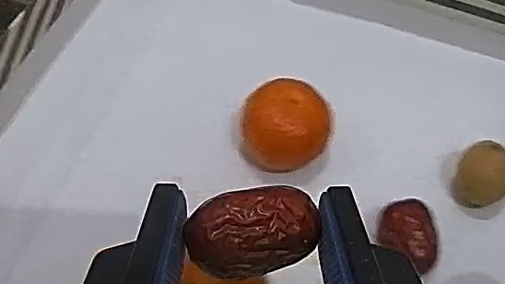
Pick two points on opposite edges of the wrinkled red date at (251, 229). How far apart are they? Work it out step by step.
Actual span ~ 1.8 cm
Edges: (245, 189), (259, 274)
Span in pixels = sqrt((259 - 245)**2 + (274 - 189)**2) = 86 px
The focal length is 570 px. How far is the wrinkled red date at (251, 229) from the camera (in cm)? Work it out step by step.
Distance = focal length * actual span / span in pixels = 570 * 1.8 / 86 = 11.9 cm
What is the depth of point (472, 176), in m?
0.199
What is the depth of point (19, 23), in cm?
20.8
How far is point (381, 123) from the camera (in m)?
0.235
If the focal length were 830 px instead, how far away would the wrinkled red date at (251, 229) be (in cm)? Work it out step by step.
Distance = focal length * actual span / span in pixels = 830 * 1.8 / 86 = 17.4 cm
